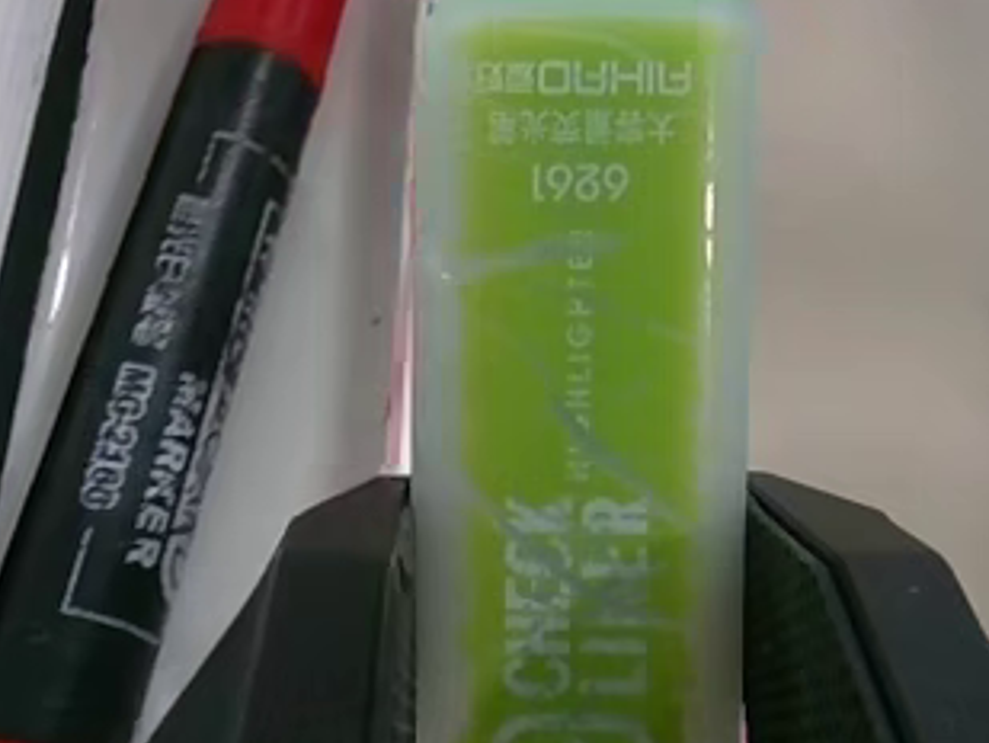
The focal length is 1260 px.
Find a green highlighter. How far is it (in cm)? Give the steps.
Location: (584, 379)
Edges: (421, 551), (741, 557)
Size in the image = √((741 − 421)² + (557 − 551)²) = 320 px
Physical size ≈ 2.3 cm
Depth = focal length × physical size / size in the image = 1260 × 2.3 / 320 = 9.1 cm
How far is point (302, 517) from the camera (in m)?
0.090
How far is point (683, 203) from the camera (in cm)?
8.8
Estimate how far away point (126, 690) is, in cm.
13.4
